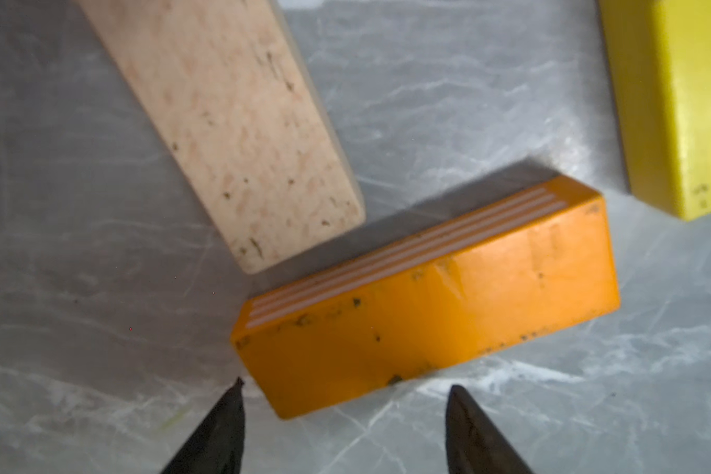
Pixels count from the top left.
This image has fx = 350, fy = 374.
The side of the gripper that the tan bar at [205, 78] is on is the left.
